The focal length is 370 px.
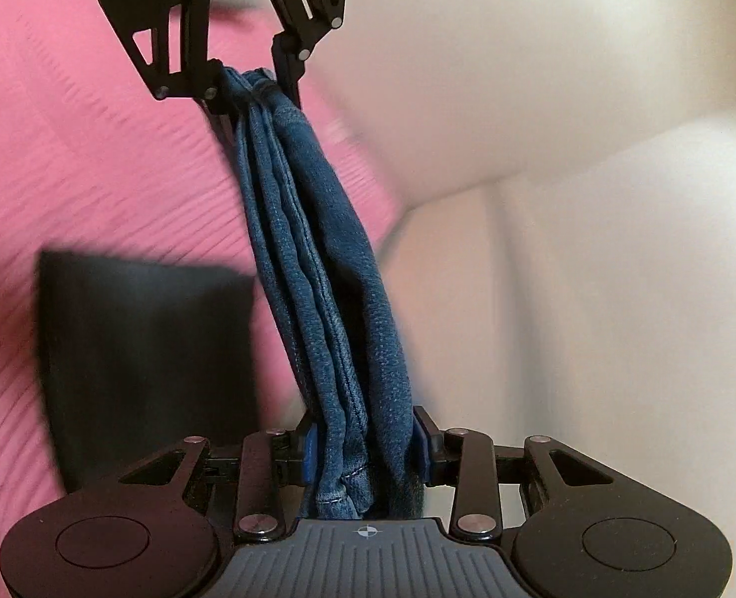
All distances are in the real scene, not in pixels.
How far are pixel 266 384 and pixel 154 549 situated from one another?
0.434 m

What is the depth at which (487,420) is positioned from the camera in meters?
0.390

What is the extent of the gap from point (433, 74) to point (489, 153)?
328mm

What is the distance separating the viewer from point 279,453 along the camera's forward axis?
0.281 feet

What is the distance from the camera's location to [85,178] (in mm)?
331

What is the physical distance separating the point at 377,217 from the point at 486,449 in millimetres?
1003

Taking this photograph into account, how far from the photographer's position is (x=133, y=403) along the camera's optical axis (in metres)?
0.294

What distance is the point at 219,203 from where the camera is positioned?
52.2 cm

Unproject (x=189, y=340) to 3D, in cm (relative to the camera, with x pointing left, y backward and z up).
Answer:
(20.2, -38.5, -4.5)

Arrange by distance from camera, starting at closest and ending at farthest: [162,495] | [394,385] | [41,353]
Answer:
[162,495]
[394,385]
[41,353]

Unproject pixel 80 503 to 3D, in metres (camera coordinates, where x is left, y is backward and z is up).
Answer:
(0.055, -0.047, -0.038)

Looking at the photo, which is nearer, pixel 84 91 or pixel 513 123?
pixel 84 91

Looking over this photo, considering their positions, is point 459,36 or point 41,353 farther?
point 459,36

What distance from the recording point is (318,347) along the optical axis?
0.109m

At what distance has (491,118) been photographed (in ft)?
3.573

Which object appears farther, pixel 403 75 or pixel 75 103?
pixel 403 75

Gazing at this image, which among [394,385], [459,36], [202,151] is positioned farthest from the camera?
[459,36]

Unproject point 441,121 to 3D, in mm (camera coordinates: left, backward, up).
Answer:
(-249, -1138, 604)

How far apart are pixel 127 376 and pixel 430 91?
1190 millimetres

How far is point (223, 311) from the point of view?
450 millimetres

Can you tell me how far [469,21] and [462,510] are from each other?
4.366ft

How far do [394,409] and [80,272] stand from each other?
35.9 cm

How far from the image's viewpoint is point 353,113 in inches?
46.68
